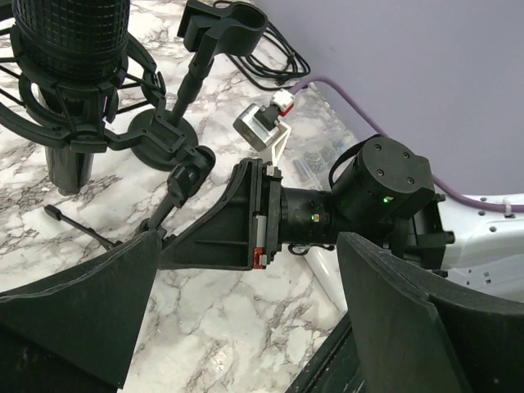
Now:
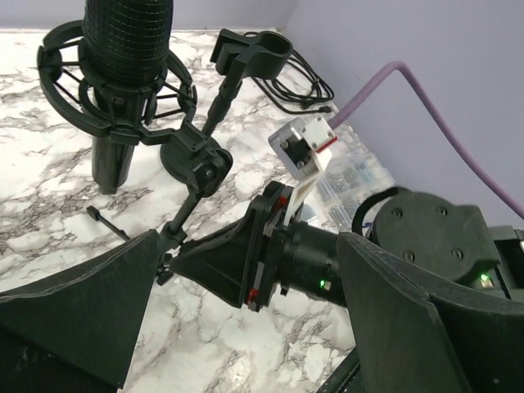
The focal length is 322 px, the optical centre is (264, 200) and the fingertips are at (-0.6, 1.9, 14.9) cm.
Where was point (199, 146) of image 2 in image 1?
[176, 146]
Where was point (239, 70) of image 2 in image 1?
[210, 46]
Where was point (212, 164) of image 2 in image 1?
[193, 165]
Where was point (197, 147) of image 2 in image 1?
[175, 147]
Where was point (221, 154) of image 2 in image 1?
[202, 152]
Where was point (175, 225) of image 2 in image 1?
[154, 222]
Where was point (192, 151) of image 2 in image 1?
[169, 152]
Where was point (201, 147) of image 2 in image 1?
[179, 147]
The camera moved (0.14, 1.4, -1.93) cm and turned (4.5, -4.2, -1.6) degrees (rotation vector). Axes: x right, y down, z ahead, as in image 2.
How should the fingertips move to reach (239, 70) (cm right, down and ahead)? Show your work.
Same point in image 1: (210, 46)
Lens distortion: small
With the camera's turn undone = (210, 46) rotated by (-4.5, 4.2, 1.6) degrees = (239, 76)
Parallax in y = 76 − 70 = 6 px, too small to triangulate
Depth by eye ≈ 35.4 cm
Right of the camera = (x − centre x) × depth / focal length = (239 − 264) × 35.4 / 322 = -2.7 cm
Down from the camera = (y − centre y) × depth / focal length = (70 − 200) × 35.4 / 322 = -14.3 cm
From the fingertips = (right, down, depth) − fingertips = (-2.7, -14.3, 35.4) − (-0.6, 1.9, 14.9) = (-2.1, -16.2, 20.5) cm
Between the fingers? no
